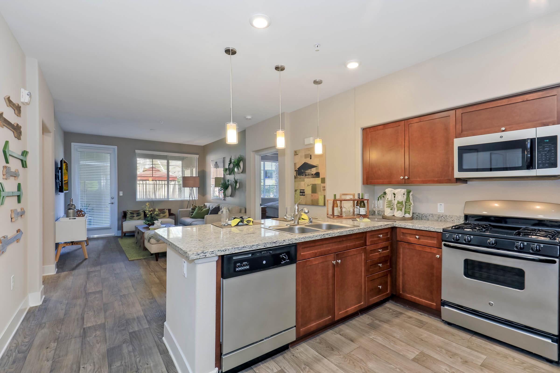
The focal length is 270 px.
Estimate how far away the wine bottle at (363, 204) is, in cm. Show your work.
Edge pixels: (362, 192), (362, 215)
Physical size: about 29.1 cm
Size in pixels = 215 - 192 = 23 px
Distance = focal length * physical size / size in pixels = 270 * 29.1 / 23 = 341.6 cm
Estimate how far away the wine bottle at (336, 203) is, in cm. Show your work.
Edge pixels: (335, 193), (336, 216)
Physical size: about 29.8 cm
Size in pixels = sqrt((336 - 335)^2 + (216 - 193)^2) = 23 px
Distance = focal length * physical size / size in pixels = 270 * 29.8 / 23 = 349.8 cm
